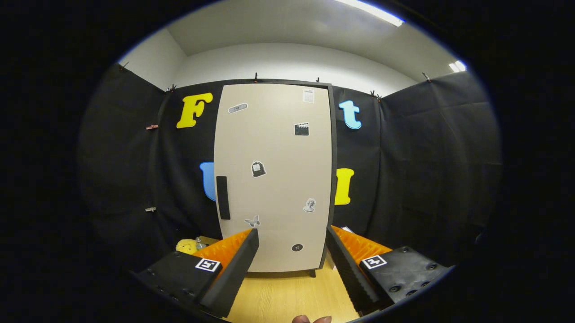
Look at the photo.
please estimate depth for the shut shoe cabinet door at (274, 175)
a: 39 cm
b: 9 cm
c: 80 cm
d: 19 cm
a
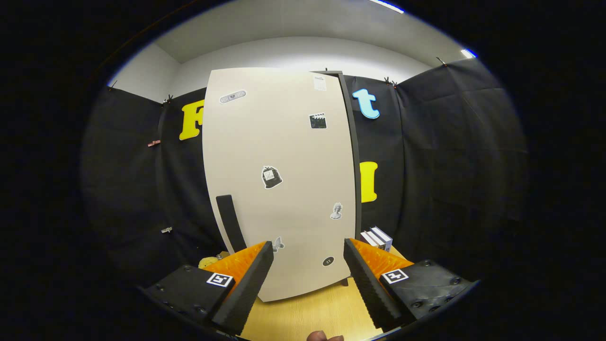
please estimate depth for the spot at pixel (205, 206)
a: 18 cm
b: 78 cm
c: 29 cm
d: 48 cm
b
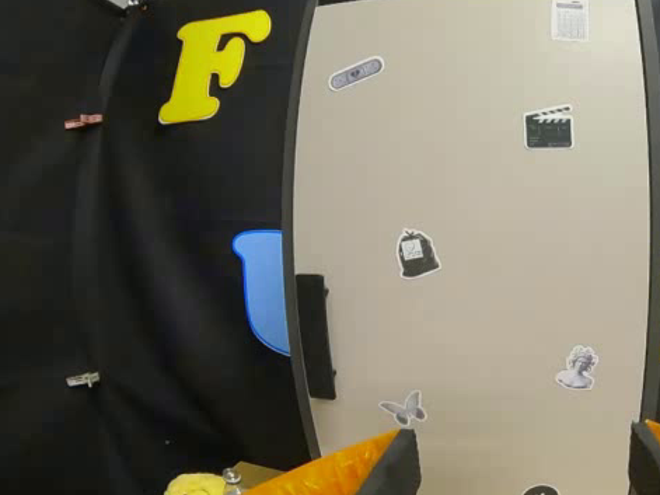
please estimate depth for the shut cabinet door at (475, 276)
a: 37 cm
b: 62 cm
a
